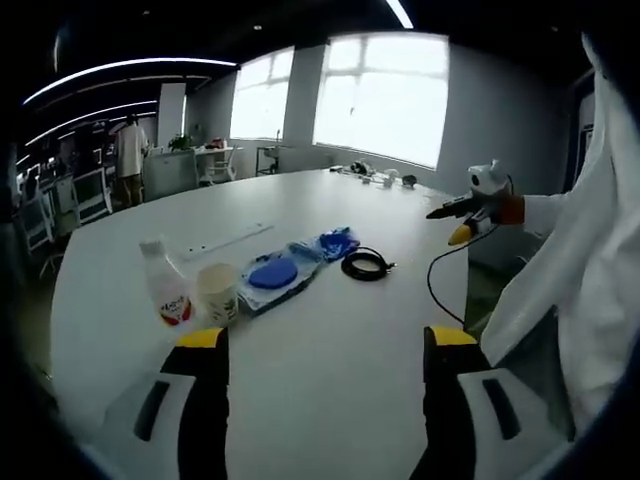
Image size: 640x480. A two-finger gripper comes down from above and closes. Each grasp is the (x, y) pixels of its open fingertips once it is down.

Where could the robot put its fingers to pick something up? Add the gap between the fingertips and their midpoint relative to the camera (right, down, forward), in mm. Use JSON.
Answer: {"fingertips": [[194, 297], [246, 286]], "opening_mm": 88, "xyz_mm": [-165, 83, 290]}

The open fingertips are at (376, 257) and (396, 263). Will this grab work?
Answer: No

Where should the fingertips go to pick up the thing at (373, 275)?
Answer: [[374, 267], [396, 272]]

